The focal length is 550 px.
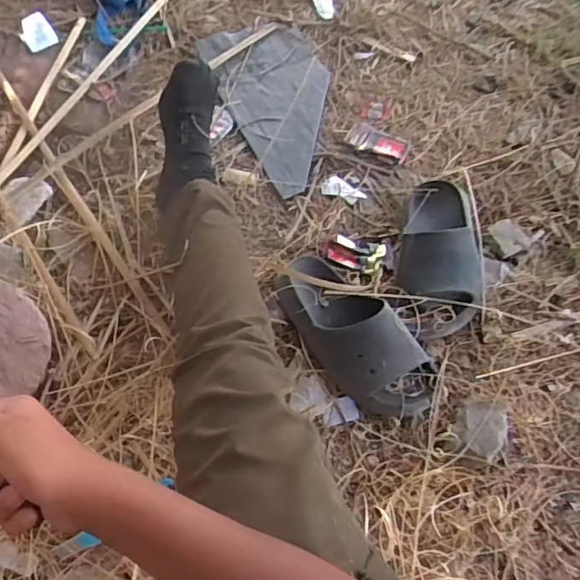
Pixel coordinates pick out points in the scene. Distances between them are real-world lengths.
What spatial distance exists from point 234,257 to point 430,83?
0.561 metres

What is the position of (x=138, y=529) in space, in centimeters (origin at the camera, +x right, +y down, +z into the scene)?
(-9.9, 15.8, 33.6)

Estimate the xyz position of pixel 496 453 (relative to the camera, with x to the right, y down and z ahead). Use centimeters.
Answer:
(26.7, 21.9, 75.4)

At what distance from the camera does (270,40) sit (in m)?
1.127

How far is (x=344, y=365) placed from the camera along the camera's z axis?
799mm

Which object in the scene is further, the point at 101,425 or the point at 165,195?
the point at 165,195

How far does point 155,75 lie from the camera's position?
3.507ft

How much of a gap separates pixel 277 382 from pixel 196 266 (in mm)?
217

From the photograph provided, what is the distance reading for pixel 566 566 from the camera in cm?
72.4

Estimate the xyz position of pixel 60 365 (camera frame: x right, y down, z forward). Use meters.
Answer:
(-0.336, 0.109, 0.758)

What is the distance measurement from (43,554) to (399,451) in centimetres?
50.9

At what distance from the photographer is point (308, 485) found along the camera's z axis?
491 mm

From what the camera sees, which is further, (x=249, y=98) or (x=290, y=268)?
(x=249, y=98)

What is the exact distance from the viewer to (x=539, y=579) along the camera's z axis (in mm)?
716

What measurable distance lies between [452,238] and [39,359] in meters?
0.610

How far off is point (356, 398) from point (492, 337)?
0.229 meters

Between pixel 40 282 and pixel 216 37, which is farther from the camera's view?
pixel 216 37

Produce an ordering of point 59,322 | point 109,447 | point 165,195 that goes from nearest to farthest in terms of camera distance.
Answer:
point 109,447
point 59,322
point 165,195

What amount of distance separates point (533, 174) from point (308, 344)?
47.1 centimetres

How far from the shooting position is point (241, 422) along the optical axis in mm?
536

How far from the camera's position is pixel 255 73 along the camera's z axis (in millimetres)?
1096

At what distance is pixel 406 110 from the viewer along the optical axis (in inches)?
42.01

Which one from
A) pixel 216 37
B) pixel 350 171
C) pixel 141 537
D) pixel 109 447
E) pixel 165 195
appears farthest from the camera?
pixel 216 37
